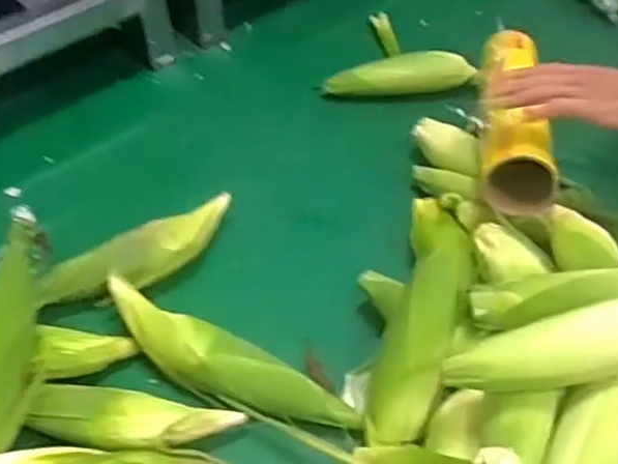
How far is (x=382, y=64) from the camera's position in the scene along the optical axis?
1114 millimetres

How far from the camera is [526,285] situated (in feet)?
2.31

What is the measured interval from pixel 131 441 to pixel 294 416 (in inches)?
6.68

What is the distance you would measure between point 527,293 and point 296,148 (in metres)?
0.50

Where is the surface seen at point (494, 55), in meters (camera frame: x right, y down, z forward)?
(0.279, -0.266, 1.015)

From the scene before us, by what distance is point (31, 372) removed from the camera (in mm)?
707

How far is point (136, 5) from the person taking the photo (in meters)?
1.12

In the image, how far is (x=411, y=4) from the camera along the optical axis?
1312mm

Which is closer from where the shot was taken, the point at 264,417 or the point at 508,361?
the point at 508,361

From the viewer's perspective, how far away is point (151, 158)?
1.08m

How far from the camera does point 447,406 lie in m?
0.71

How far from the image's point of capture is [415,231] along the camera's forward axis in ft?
2.90

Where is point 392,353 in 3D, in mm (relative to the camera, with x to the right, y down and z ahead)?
(89, 129, 714)

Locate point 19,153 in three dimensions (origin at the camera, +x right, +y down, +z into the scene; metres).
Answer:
(-0.448, -0.121, 1.038)

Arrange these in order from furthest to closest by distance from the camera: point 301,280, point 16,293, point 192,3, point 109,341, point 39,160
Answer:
1. point 192,3
2. point 39,160
3. point 301,280
4. point 109,341
5. point 16,293

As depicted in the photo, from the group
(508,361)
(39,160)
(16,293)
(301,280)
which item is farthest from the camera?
(39,160)

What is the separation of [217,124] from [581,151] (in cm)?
59.4

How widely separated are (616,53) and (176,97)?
83.6 centimetres

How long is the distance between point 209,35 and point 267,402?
0.75 m

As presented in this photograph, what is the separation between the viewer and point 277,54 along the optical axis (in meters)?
1.22

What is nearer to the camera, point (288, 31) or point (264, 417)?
point (264, 417)

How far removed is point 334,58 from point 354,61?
3.6 cm

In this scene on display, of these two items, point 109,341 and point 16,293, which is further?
point 109,341
